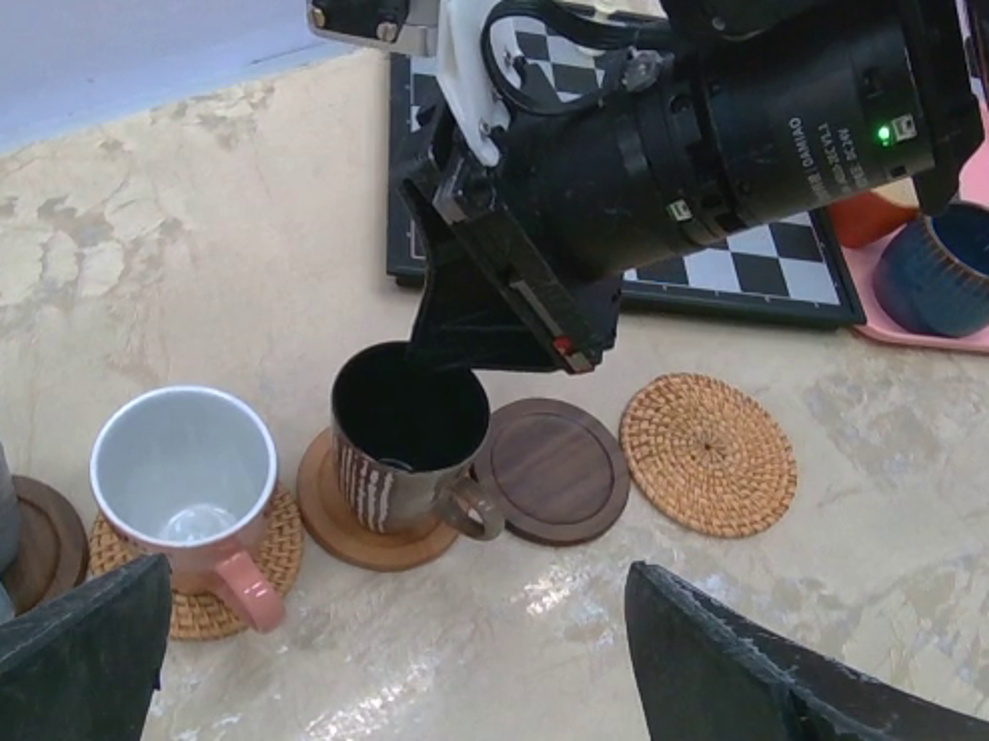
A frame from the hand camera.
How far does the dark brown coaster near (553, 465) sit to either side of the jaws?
Right 72 millimetres.
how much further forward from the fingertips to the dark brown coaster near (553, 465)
198 millimetres.
